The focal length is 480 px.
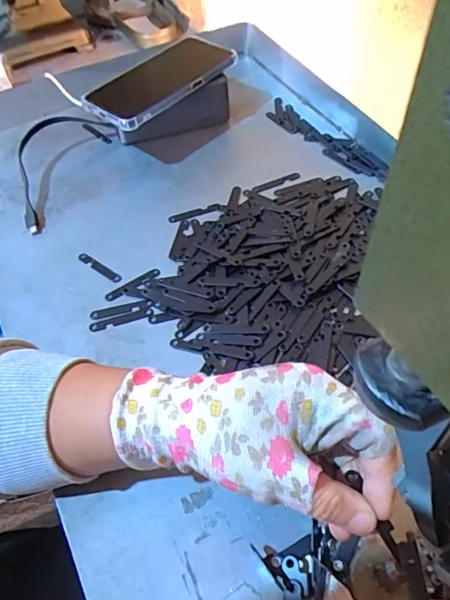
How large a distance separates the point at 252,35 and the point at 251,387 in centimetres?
55.3

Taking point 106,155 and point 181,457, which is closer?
point 181,457

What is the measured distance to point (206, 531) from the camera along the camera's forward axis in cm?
28.6

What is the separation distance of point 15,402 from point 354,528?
0.634 ft

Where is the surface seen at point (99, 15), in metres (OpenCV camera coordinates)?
(-0.629, -1.411, 2.540)

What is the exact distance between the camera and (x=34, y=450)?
0.262 meters

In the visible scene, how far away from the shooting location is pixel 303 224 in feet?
1.458

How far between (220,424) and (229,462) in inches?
0.72

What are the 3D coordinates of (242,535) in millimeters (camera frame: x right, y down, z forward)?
(11, 144, 284)

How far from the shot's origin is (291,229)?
0.437 meters

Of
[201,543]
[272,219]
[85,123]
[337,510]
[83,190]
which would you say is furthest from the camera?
[85,123]

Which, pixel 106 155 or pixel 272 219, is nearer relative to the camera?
pixel 272 219

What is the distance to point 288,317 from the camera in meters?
0.382

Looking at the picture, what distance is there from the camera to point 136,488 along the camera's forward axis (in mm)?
305

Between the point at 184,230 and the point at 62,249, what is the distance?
0.114 metres

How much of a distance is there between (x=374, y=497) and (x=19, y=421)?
0.192 m

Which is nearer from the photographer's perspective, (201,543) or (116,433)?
(116,433)

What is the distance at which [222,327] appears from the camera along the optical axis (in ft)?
1.251

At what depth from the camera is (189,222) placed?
1.528 feet

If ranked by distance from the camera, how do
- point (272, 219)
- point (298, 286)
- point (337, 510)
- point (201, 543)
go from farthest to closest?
point (272, 219) → point (298, 286) → point (201, 543) → point (337, 510)

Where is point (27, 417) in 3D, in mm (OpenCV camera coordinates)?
(-110, 66, 263)

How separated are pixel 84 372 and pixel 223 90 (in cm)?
39.9

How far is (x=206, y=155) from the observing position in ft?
1.775
